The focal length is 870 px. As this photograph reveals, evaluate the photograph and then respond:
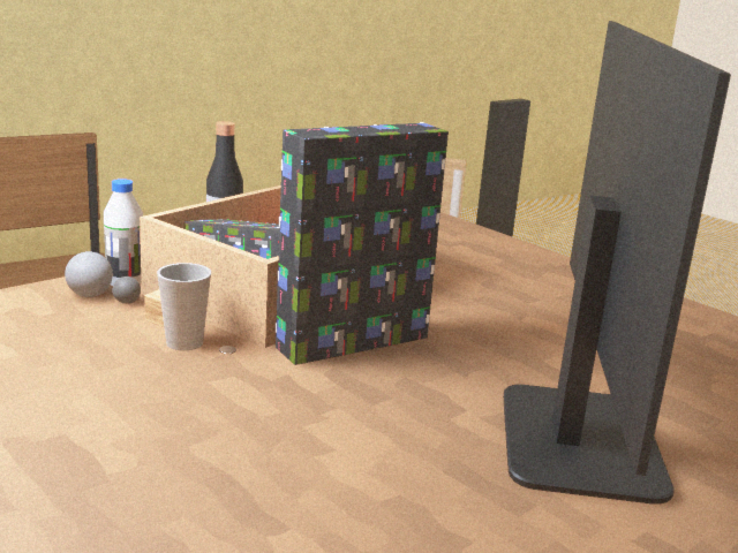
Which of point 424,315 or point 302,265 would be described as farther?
point 424,315

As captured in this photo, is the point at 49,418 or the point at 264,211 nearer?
the point at 49,418

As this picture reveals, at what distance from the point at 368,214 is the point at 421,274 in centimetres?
13.2

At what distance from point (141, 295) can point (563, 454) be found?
0.677 m

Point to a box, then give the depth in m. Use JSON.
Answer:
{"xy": [358, 237], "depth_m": 1.101}

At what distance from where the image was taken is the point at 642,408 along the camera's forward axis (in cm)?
70.2

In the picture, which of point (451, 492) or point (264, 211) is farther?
point (264, 211)

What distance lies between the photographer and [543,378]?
1131 mm

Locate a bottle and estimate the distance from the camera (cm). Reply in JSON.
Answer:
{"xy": [122, 232], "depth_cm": 129.2}

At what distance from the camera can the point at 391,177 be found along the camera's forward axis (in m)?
1.097

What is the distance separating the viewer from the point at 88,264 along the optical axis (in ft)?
4.075

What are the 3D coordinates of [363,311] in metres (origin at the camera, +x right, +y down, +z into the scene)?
(-0.007, 0.046, 1.146)

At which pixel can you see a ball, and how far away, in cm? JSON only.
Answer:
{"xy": [126, 289], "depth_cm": 124.1}

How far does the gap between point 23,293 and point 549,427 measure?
0.782m

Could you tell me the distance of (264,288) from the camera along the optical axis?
113.1cm

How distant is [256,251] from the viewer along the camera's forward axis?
1.220 m

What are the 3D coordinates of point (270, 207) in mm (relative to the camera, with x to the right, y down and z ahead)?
(-166, -115, 1460)

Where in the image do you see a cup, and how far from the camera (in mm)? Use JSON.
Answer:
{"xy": [183, 303], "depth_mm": 1102}

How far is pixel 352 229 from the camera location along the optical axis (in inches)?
42.98

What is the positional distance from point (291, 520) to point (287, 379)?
0.928 ft

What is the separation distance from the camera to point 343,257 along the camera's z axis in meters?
1.098
